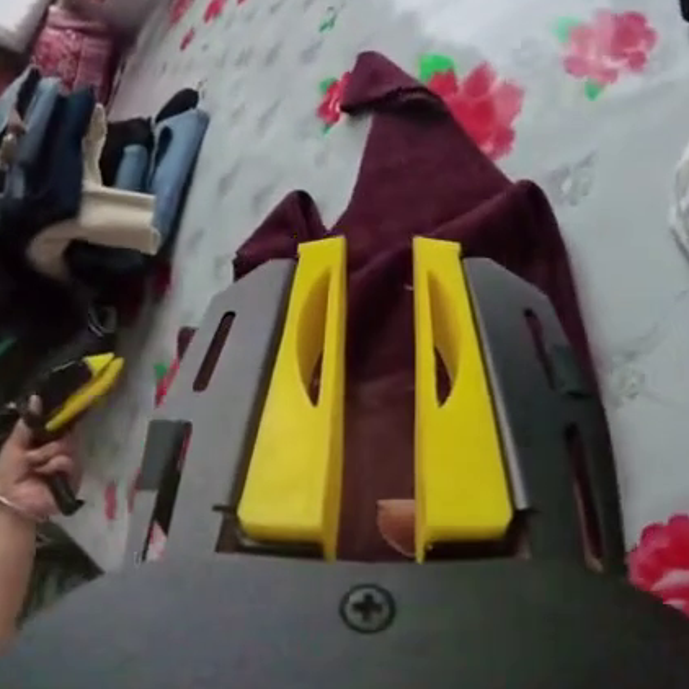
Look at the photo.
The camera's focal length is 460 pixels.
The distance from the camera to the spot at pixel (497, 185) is 382 mm.
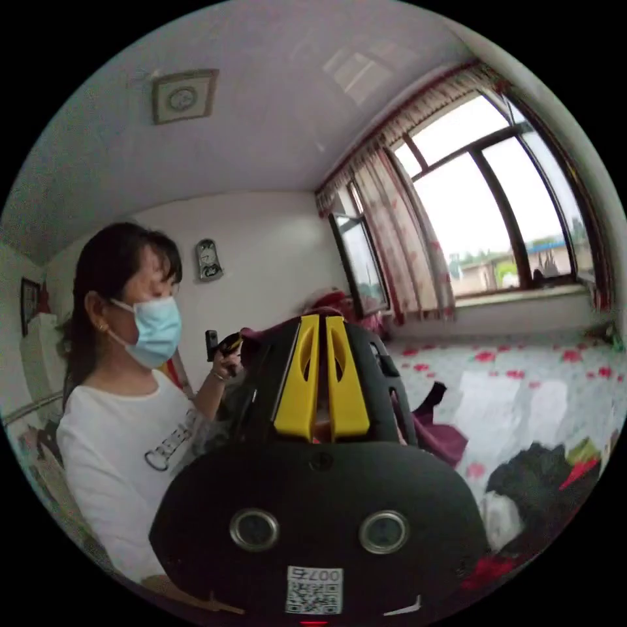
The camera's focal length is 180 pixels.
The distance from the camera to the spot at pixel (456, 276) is 1723 mm.
